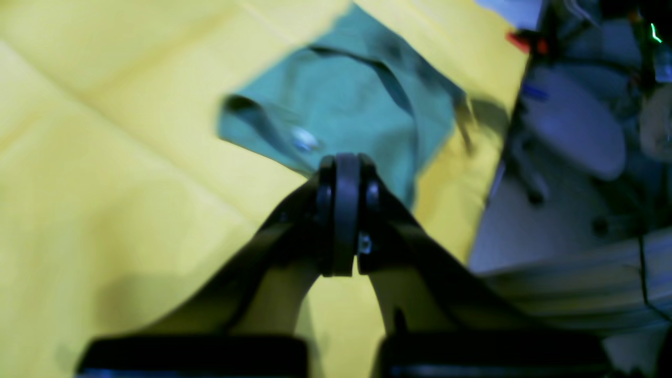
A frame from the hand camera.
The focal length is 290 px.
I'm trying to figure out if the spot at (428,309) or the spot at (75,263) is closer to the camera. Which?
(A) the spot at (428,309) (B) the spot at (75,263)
A
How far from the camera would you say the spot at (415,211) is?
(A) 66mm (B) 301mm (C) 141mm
B
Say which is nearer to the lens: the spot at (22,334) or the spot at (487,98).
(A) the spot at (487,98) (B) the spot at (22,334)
B
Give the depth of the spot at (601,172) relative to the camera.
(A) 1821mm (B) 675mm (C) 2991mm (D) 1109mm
D
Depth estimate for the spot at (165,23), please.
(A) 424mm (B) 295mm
B
